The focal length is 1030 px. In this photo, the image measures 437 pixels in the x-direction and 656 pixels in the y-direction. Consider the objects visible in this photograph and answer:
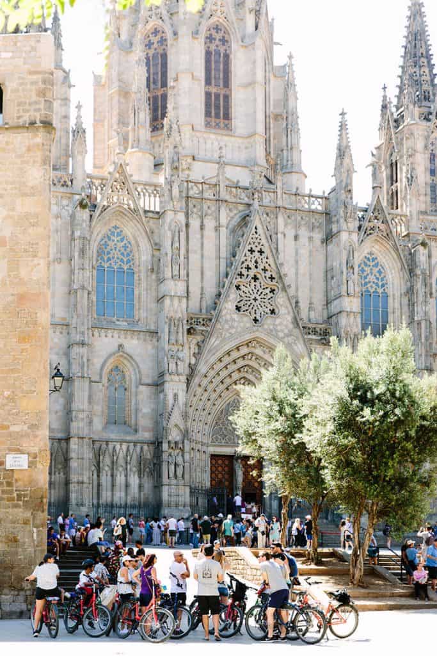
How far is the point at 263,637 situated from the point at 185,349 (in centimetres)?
2425

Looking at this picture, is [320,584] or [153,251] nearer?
[320,584]

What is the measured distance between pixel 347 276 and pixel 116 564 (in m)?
23.0

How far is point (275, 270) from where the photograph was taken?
43156mm

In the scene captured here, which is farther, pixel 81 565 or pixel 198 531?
pixel 198 531

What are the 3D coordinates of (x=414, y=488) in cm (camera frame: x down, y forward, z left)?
(390, 2503, -477)

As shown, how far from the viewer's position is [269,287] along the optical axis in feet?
141

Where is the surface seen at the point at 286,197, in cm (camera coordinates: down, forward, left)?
(-575, 4541, -300)

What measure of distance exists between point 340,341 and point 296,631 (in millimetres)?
26512

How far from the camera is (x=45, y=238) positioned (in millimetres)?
21281

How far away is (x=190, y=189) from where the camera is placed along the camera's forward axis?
1706 inches

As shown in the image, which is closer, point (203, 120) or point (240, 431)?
point (240, 431)

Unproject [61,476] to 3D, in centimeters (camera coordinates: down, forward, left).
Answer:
(556, 3841, 588)

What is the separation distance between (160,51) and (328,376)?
27.8 metres

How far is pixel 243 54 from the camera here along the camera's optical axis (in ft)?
163

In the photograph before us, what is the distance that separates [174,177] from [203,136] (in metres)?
7.20

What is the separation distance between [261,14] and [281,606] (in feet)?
128

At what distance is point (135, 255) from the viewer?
41.9 m

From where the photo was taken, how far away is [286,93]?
49.4 meters

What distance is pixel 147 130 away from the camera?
46219 millimetres

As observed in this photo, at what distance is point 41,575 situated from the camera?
55.7ft

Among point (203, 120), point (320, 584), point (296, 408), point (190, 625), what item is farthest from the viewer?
point (203, 120)

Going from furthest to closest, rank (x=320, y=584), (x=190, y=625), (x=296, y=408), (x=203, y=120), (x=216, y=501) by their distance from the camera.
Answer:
(x=203, y=120) > (x=216, y=501) > (x=296, y=408) > (x=320, y=584) > (x=190, y=625)
